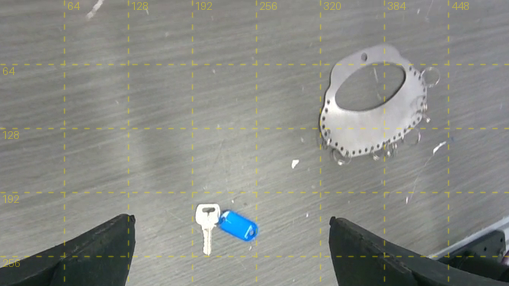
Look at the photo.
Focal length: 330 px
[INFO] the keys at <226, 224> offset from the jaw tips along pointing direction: 10cm
